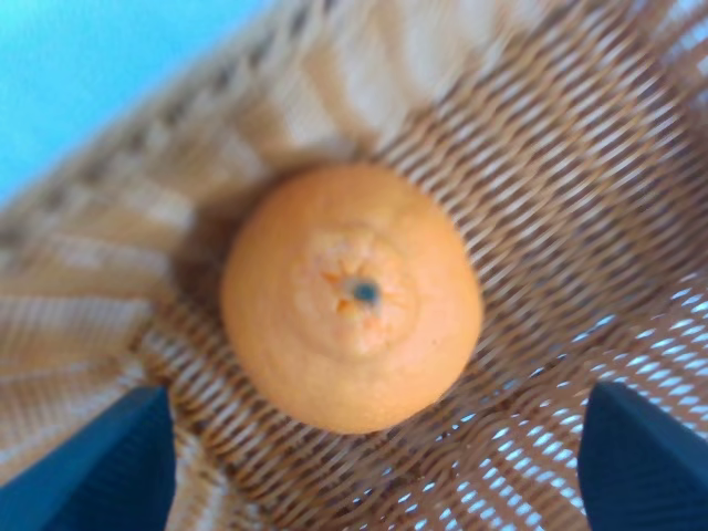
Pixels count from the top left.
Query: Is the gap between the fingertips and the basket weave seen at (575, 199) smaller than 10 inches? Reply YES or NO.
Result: YES
